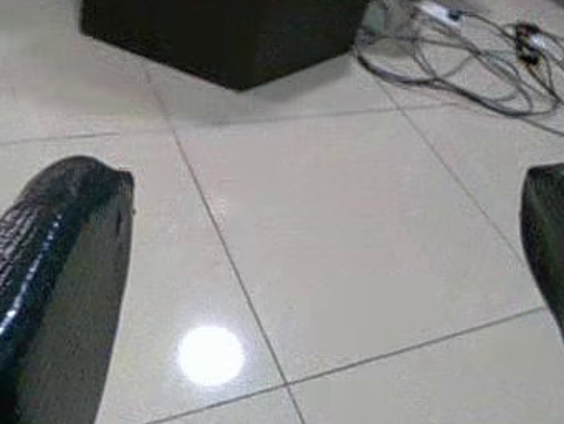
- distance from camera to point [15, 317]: 2.5 in
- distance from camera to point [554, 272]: 3.8 in
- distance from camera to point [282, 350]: 38.0 in
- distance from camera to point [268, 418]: 35.4 in
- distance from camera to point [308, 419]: 35.8 in
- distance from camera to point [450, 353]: 40.4 in
